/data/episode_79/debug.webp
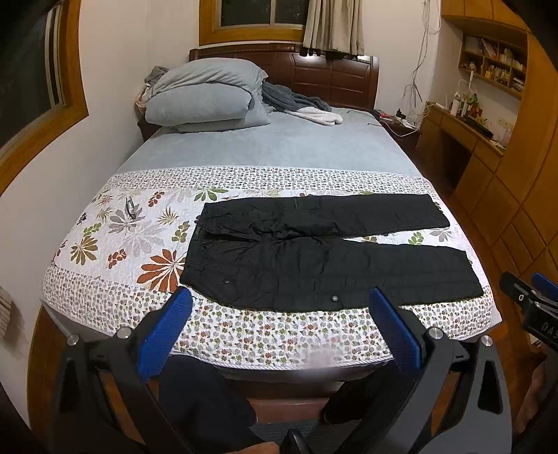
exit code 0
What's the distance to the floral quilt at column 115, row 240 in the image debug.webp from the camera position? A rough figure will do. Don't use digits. fifty-eight centimetres
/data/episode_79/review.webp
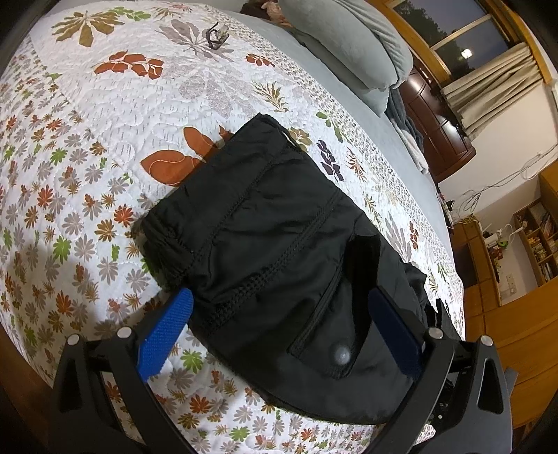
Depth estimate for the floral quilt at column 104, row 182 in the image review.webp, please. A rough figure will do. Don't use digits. ten centimetres
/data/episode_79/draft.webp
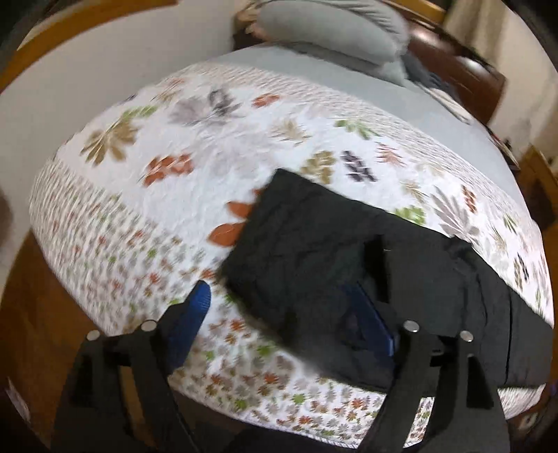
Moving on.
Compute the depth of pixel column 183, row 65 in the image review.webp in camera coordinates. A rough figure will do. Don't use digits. nineteen centimetres
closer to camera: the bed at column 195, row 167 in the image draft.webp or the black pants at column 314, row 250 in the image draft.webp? the black pants
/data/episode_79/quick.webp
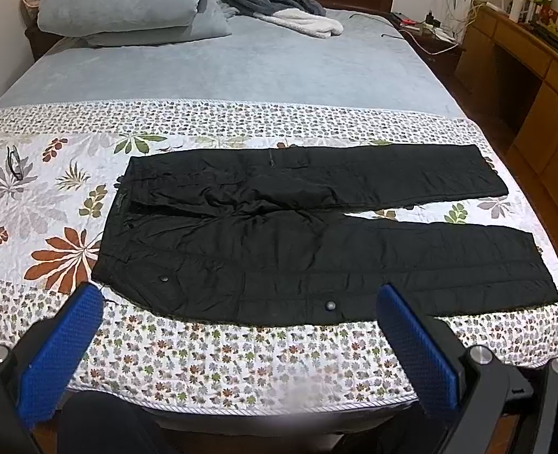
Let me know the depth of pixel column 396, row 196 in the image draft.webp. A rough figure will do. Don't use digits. thirty-five centimetres
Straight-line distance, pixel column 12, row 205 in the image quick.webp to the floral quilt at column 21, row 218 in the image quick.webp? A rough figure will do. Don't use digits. six centimetres
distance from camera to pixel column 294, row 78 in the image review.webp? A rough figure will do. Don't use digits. forty-four centimetres
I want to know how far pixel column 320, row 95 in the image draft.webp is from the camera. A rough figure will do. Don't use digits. fifty-two centimetres
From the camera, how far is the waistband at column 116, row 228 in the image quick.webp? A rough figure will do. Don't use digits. fifty-eight centimetres
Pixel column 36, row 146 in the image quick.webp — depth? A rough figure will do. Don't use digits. sixty-nine centimetres
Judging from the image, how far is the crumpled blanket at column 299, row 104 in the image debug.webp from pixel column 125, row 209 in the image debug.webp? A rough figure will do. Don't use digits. one hundred thirty-seven centimetres
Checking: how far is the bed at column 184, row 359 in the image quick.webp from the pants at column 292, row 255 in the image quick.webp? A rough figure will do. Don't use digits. twenty-six centimetres
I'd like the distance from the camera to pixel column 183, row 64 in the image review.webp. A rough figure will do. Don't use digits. nineteen centimetres
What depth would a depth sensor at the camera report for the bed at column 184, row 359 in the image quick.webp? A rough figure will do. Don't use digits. forty-six centimetres
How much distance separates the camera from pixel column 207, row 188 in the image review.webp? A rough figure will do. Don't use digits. twelve centimetres
